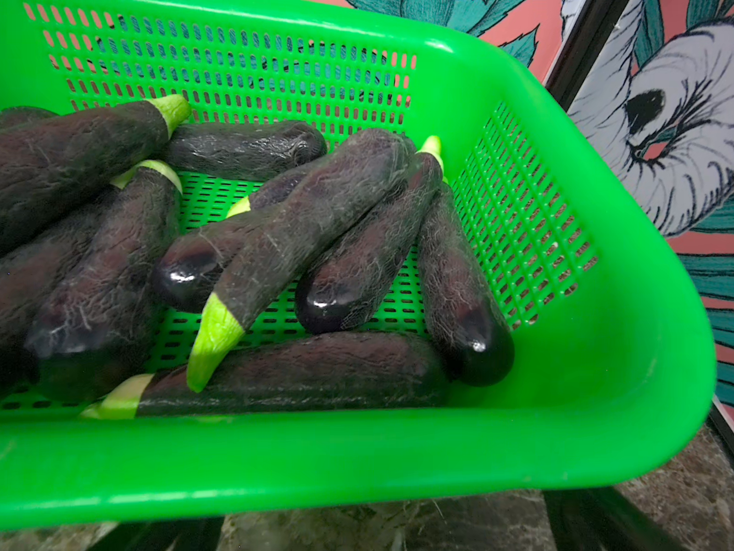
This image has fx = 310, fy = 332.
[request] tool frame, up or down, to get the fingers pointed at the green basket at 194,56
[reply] For pointing at the green basket at 194,56, the required vertical shift in gripper coordinates is up.
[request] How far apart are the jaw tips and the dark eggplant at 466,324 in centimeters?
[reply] The fingertips are 6.8 centimetres from the dark eggplant at 466,324.
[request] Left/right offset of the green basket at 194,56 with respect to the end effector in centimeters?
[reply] 13.4 centimetres left or so.
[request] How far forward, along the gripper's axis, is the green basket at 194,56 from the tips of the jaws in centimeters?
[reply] 19.2 centimetres in the pointing direction.
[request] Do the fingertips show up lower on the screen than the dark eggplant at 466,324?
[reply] Yes.
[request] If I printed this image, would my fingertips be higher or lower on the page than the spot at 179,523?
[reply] In the image, the fingertips appear higher than the spot at 179,523.
